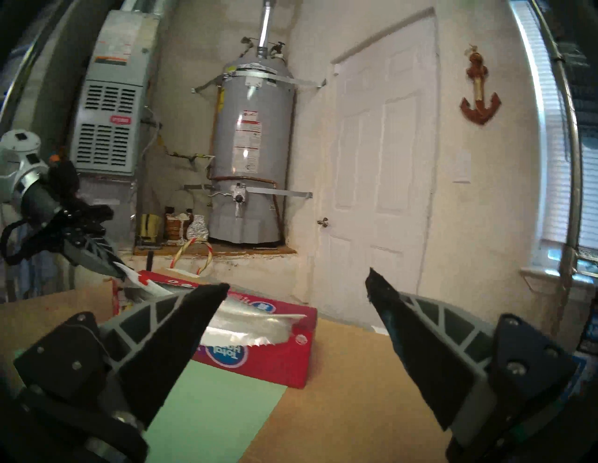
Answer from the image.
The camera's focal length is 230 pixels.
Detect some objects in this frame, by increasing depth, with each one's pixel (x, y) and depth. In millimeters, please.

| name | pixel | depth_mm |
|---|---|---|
| green paper sheet | [211, 414] | 192 |
| red cardboard box | [286, 363] | 244 |
| brown anchor decoration | [480, 115] | 736 |
| white light switch | [462, 173] | 827 |
| white door | [376, 206] | 1243 |
| gray water heater | [248, 170] | 1660 |

